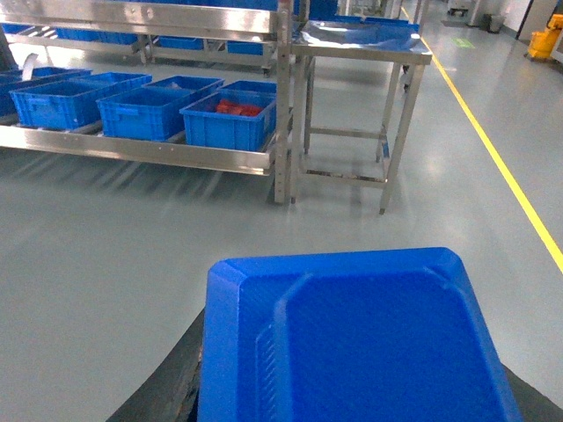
(1) is the spot at pixel (363, 232) further away than 0.8 m from cam
Reply YES or NO.
Solution: YES
(2) Distance of the spot at pixel (223, 168) relative to the spot at pixel (363, 232)? Reply in plain English.
Solution: I'd say 0.72 m.
(3) How far does the spot at pixel (223, 168) lie from the point of view of this shot? Reply in plain English.
Solution: It's 1.58 m away.
(4) Any idea how far the spot at pixel (96, 149) is from the spot at pixel (340, 309)? Reply in plain English.
Solution: Close to 1.84 m.
(5) Say how far the spot at pixel (287, 178) is from the spot at pixel (346, 48). Reply in plain English.
Solution: The distance is about 0.68 m.
(6) Which of these two is further from the camera: the spot at pixel (287, 178), the spot at pixel (340, 309)? Reply in plain English.
Solution: The spot at pixel (287, 178) is further.
